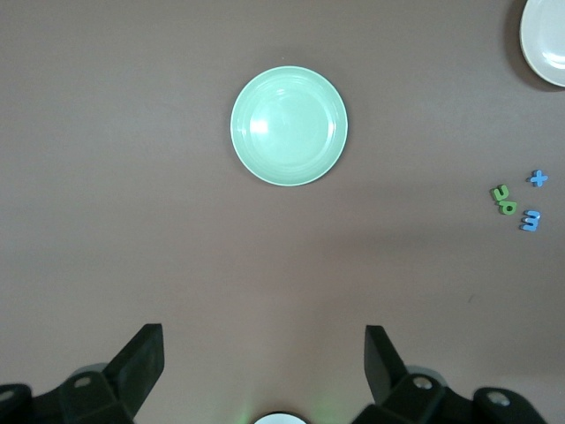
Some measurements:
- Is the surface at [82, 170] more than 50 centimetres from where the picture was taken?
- Yes
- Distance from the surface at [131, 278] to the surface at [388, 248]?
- 50.2 centimetres
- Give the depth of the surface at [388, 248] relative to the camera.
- 64.5 centimetres
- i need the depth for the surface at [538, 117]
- 59.5 centimetres
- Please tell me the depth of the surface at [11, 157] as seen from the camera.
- 62.6 centimetres
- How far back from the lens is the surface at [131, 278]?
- 66.8 centimetres
